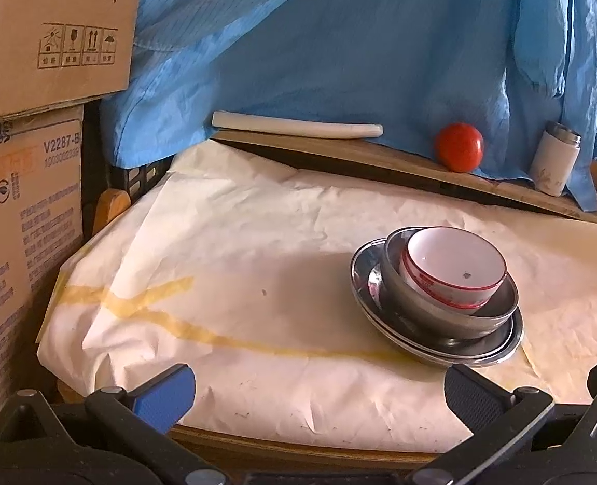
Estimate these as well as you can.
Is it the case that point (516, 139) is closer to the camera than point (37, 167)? no
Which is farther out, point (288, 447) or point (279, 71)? point (279, 71)
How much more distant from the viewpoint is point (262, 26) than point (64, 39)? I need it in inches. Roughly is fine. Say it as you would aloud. ten inches
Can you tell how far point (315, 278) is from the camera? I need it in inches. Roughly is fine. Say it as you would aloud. fourteen inches
